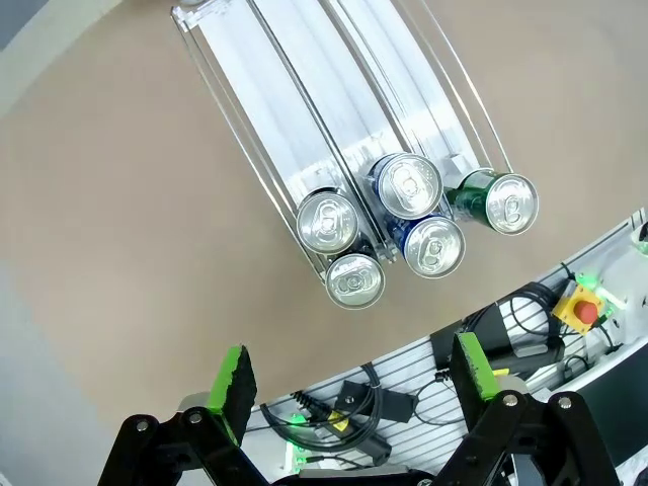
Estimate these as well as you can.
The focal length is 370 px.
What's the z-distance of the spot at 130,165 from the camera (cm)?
The depth is 41.7 cm.

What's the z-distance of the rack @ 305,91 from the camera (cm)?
The depth is 38.8 cm.

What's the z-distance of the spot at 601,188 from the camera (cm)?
The depth is 40.6 cm.

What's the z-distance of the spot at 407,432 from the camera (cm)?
The depth is 67.4 cm.

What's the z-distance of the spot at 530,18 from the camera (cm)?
The depth is 35.6 cm.

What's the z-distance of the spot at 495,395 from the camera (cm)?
The depth is 9.7 cm.

